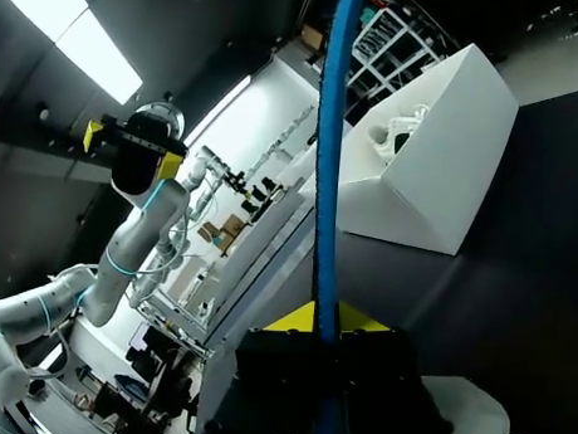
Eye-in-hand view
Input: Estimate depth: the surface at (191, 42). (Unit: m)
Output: 3.291 meters
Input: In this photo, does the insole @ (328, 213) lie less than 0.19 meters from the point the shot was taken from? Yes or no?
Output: yes
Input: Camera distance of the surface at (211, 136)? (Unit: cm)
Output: 434.5 centimeters
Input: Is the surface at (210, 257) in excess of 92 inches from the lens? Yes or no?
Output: yes
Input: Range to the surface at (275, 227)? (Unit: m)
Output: 1.500 meters
